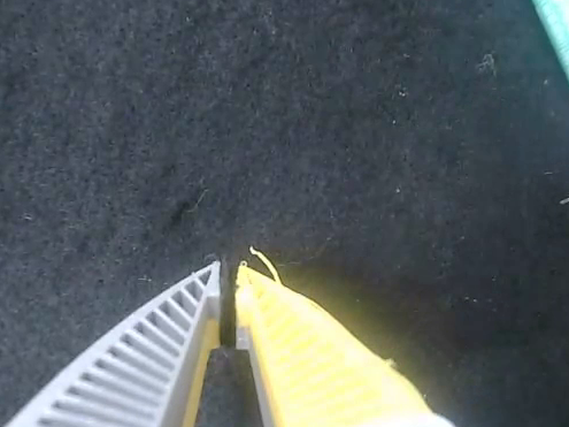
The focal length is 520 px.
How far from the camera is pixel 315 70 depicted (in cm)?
15.6

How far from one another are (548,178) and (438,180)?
1.19 inches

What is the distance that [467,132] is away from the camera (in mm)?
153

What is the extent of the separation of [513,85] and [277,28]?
0.232 feet

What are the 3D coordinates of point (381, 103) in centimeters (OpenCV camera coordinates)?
(2.9, -3.3, 15.4)

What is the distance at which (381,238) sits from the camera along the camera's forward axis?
0.498ft

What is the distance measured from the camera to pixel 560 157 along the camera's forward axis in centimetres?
14.8

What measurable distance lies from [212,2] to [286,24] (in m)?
0.024

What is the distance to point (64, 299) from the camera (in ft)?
0.503

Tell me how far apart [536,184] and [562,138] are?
14mm

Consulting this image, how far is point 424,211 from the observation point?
0.498ft

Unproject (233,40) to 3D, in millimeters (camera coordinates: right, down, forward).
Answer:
(-15, -52, 157)

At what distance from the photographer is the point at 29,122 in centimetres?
15.6

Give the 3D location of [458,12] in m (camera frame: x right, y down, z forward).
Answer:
(0.051, -0.059, 0.152)

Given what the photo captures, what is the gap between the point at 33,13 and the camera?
15.8 centimetres

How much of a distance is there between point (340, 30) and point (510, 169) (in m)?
0.064

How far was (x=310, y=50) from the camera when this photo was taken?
0.513ft

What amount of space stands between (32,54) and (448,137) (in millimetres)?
128
